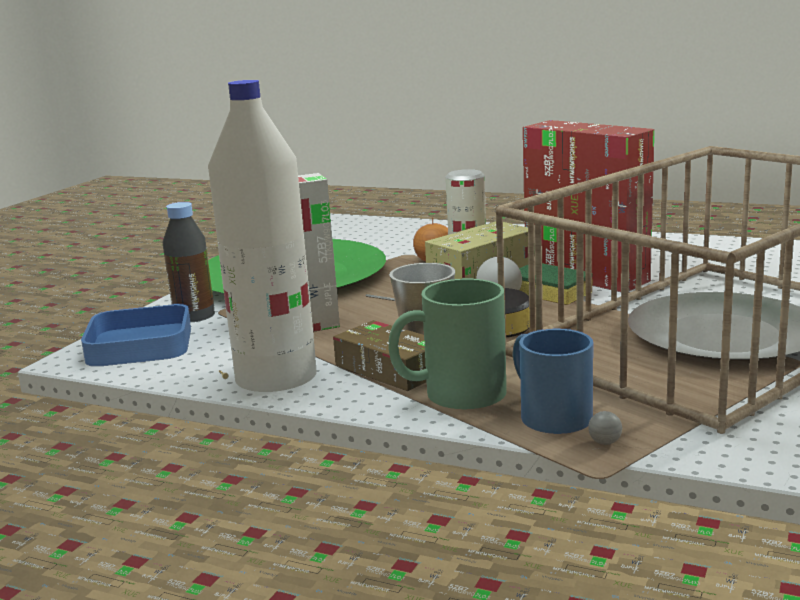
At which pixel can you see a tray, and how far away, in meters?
[137,328], 1.209 meters

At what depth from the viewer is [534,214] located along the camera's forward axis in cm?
96.9

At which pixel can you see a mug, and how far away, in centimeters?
(459, 343), 91.9 centimeters

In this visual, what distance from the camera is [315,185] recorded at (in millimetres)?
1112

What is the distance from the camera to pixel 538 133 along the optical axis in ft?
4.135

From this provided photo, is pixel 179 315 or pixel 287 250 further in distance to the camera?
pixel 179 315

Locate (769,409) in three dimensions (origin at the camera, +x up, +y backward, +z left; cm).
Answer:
(-10.2, -90.5, -34.3)

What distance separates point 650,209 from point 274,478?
1.756m

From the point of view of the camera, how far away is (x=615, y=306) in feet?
3.835

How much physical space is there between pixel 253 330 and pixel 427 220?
0.692 meters

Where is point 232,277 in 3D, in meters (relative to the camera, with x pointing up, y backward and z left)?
(0.023, -0.980, 0.168)

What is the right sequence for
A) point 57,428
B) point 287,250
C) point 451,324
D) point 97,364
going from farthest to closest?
1. point 57,428
2. point 97,364
3. point 287,250
4. point 451,324

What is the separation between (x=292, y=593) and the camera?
2.229 meters

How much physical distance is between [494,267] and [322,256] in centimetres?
21.4

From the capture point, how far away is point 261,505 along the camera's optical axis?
8.540ft

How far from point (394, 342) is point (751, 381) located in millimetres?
329

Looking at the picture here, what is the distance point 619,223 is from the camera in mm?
1208

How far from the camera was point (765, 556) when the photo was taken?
2.253 metres

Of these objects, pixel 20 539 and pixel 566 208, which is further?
pixel 20 539
